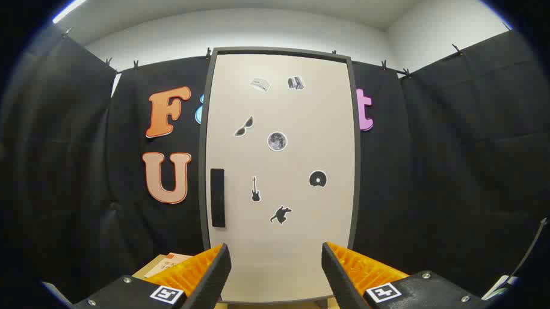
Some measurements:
- camera range gap the surface at (370, 186) over the shoe cabinet at pixel (279, 174) (millimetres): 640
- the shoe cabinet at pixel (279, 174) distance from the surface at (223, 168) (millimetres): 126
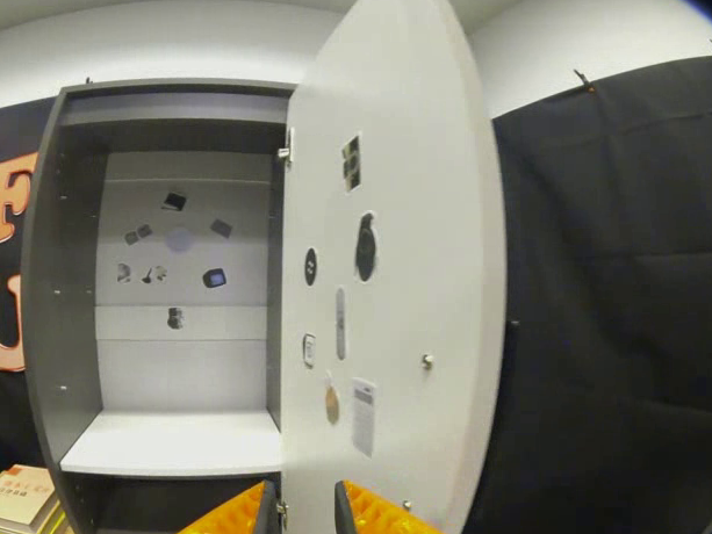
- camera range gap the surface at (20, 387) over the shoe cabinet at pixel (62, 276) (millimetres): 191
- the shoe cabinet at pixel (62, 276) distance from the surface at (28, 500) (millimetres): 560
